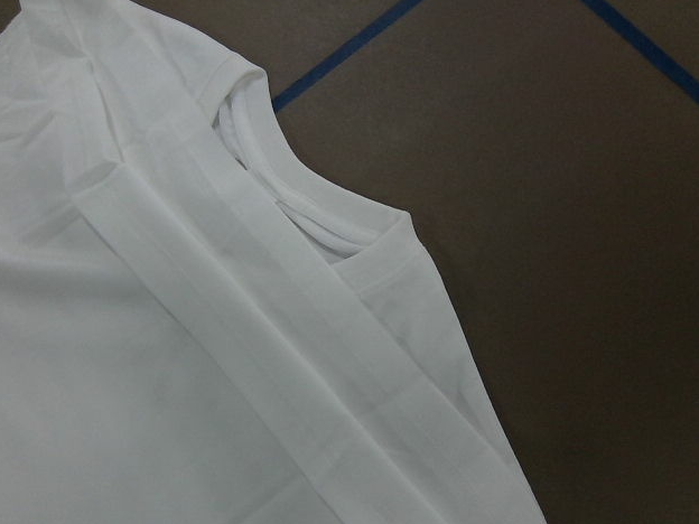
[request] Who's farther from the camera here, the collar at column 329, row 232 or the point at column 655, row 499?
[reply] collar at column 329, row 232
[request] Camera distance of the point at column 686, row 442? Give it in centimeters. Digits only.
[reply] 24.3
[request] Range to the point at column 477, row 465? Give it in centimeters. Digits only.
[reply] 25.7
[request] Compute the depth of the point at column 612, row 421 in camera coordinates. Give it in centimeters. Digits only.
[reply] 25.1
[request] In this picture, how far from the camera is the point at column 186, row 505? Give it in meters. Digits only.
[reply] 0.281
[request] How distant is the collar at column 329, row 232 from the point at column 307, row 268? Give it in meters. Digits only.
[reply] 0.025
